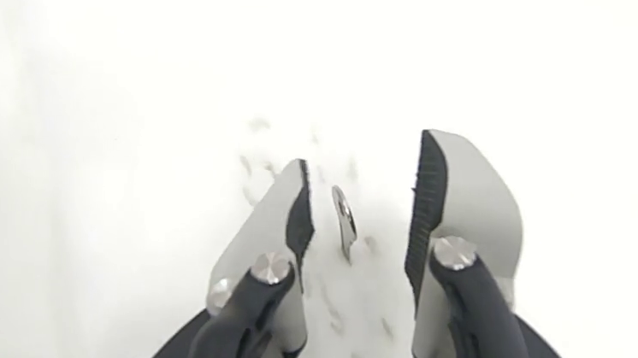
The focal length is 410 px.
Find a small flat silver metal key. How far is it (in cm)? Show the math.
Pixel: (345, 229)
Endpoints: (339, 188), (350, 247)
Span in pixels = √((350 - 339)² + (247 - 188)²) = 60 px
Real span ≈ 2.2 cm
Distance = focal length × real span / span in pixels = 410 × 2.2 / 60 = 15.0 cm
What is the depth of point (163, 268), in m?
0.138
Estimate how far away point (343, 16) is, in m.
0.182
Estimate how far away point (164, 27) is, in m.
0.169
